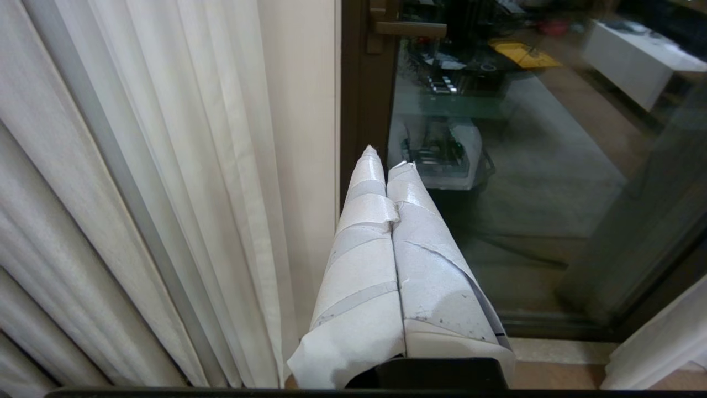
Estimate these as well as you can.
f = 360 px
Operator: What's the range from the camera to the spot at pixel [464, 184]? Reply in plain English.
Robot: About 86.8 cm.
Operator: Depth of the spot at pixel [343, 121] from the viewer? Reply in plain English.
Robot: About 72.3 cm.
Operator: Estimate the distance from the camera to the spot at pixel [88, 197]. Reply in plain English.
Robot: 52.1 cm or so.
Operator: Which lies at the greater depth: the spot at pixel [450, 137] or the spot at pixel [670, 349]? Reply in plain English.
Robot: The spot at pixel [670, 349], I'd say.
